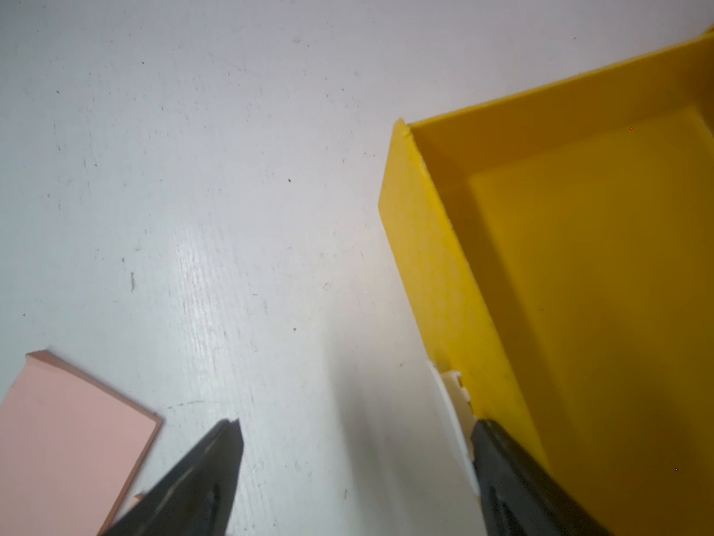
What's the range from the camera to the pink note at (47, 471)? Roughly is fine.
6in.
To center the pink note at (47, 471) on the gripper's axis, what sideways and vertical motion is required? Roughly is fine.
6in to the left, 2in down.
